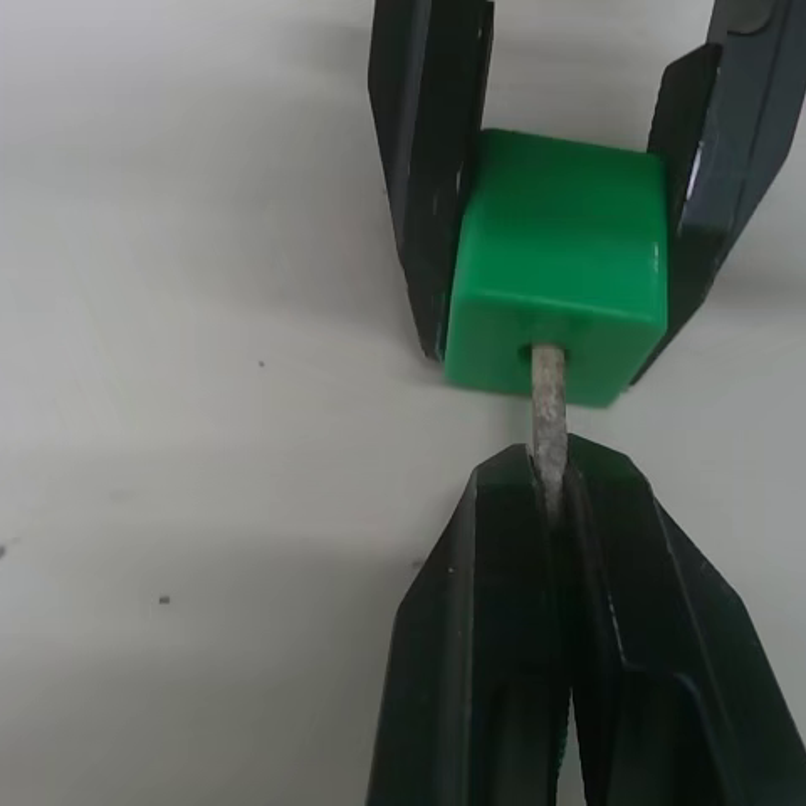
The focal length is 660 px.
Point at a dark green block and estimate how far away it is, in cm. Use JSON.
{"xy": [560, 269], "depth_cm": 7.9}
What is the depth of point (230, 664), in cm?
7.9
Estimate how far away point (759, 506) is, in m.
0.097
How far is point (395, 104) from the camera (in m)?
0.081
